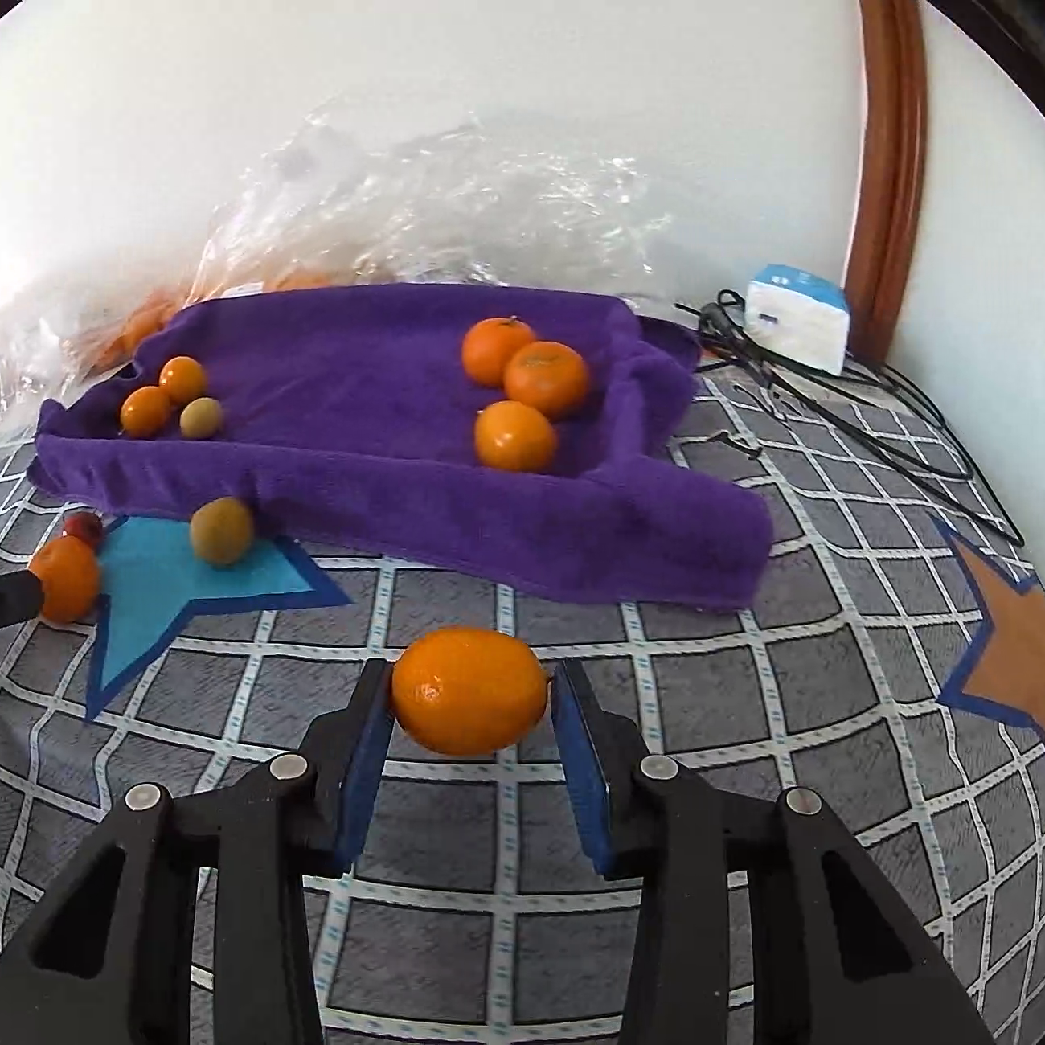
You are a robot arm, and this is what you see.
Q: How far is the purple towel near (384,483) to the mandarin near (469,692)? Answer in centimetres.
A: 8.8
Q: How wide must the gripper open to fit around the mandarin? Answer in centimetres.
A: 3.6
Q: Which one is more in the foreground, the mandarin or the purple towel?
A: mandarin
